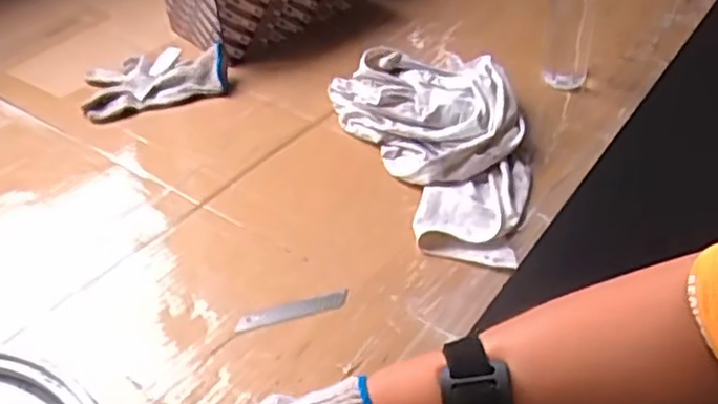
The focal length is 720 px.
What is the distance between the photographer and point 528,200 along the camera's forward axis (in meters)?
0.738

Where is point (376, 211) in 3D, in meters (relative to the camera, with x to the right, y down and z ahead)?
(0.018, 0.010, 0.750)

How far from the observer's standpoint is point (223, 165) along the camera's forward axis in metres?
0.813

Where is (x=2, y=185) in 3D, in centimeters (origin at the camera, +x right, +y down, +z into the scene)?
(-38.1, -1.7, 78.1)

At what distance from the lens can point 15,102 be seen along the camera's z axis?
0.914 metres

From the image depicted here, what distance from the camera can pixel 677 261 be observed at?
0.375 m

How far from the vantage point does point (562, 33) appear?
1209 mm

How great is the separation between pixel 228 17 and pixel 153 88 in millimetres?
133

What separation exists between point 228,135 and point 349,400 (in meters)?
0.533

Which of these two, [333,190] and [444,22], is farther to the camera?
[444,22]

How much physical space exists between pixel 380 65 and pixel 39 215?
16.36 inches

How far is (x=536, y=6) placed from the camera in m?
1.201

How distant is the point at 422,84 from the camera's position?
0.843 m

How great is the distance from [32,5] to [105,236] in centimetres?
58.3

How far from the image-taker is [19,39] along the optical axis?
3.436ft

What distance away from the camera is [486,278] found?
0.659 metres

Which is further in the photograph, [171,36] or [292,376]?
[171,36]

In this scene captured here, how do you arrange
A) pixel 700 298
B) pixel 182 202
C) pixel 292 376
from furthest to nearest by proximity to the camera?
pixel 182 202 → pixel 292 376 → pixel 700 298

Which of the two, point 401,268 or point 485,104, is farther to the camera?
point 485,104

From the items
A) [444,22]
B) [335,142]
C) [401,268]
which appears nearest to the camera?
[401,268]

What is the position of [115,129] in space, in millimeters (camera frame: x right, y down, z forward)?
(-286, -84, 861)

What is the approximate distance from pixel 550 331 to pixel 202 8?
2.372ft

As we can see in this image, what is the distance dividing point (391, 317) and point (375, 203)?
166mm
